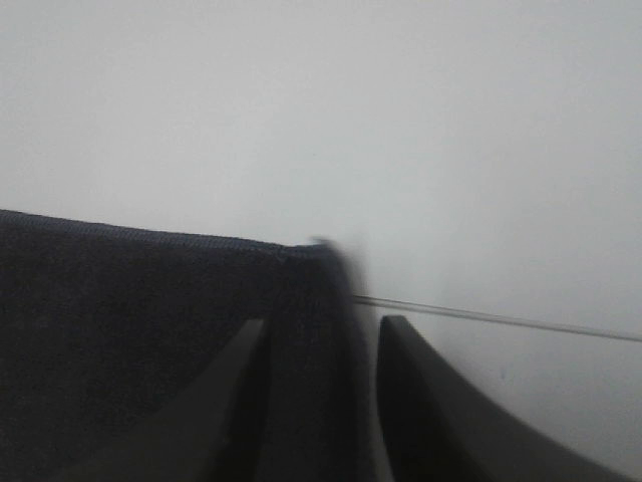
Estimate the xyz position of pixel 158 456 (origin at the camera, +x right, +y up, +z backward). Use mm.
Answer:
(-21, -30, -65)

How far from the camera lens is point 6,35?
30.2cm

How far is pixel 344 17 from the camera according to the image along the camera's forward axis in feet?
0.88

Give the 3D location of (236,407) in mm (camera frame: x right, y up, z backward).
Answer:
(-14, -30, -82)

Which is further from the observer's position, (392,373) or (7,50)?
(7,50)

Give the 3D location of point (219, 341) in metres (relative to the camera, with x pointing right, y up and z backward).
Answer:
(-0.040, -0.047, -0.196)

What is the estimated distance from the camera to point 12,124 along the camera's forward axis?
26.4cm

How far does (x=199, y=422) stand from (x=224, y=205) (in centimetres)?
15.1

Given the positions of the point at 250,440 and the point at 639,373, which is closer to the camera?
the point at 250,440

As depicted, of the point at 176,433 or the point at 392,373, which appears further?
the point at 392,373

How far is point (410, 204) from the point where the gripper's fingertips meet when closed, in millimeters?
101

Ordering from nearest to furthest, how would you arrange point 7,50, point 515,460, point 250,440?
point 515,460 < point 250,440 < point 7,50

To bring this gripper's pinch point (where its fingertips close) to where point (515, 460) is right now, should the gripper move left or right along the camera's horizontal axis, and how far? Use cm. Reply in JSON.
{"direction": "right", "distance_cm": 2.4}

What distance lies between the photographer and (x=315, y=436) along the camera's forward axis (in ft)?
0.59

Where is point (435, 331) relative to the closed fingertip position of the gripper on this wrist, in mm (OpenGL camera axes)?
(42, -9, -62)

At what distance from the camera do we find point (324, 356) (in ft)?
0.62

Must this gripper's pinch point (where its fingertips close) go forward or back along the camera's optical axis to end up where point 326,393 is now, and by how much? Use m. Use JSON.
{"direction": "forward", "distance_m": 0.065}

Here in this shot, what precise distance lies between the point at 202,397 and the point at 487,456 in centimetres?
4.4

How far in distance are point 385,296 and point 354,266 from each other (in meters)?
0.02

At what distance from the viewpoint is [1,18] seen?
31.2 cm

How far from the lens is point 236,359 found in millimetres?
94

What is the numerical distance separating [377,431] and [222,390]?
10.9cm

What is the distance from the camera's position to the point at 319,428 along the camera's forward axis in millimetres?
181

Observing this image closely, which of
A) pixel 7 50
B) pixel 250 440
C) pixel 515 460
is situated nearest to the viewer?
pixel 515 460

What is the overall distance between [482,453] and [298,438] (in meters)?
0.13

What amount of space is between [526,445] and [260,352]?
0.05 meters

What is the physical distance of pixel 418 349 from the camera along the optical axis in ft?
0.33
